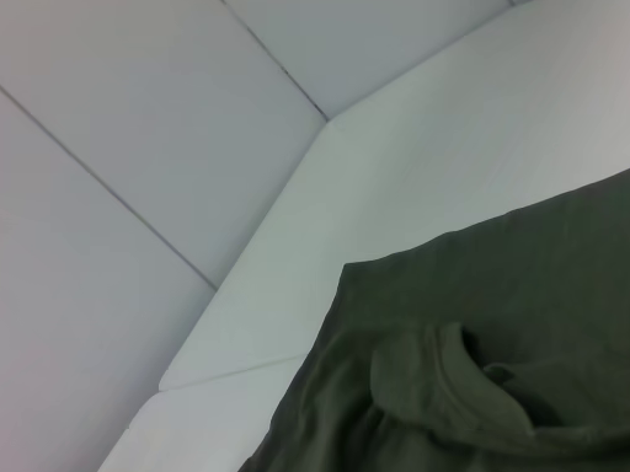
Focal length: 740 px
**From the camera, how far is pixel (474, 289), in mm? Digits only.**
590

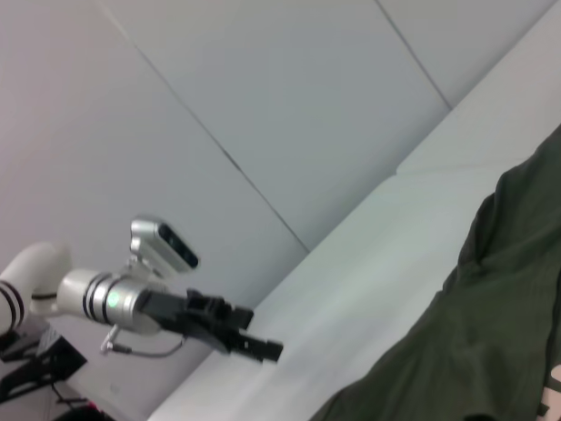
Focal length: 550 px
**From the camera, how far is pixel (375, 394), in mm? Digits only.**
503

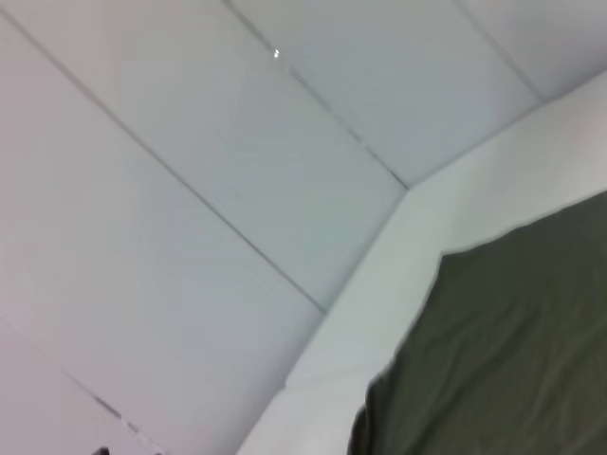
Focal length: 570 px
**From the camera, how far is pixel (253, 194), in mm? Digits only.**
1241

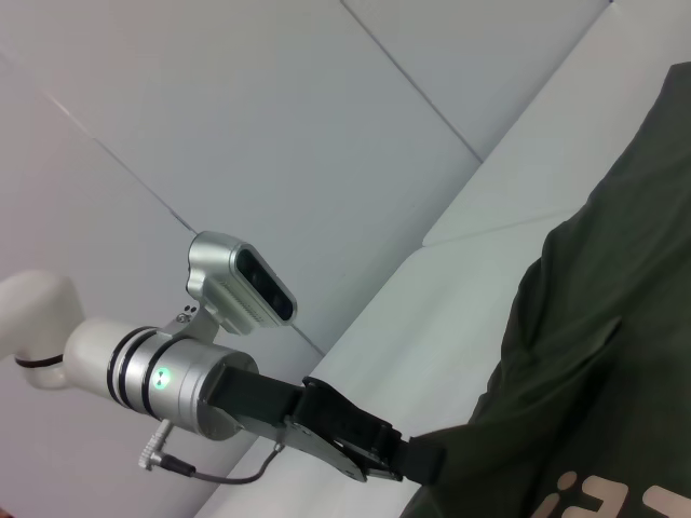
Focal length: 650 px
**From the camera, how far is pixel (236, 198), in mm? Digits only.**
969

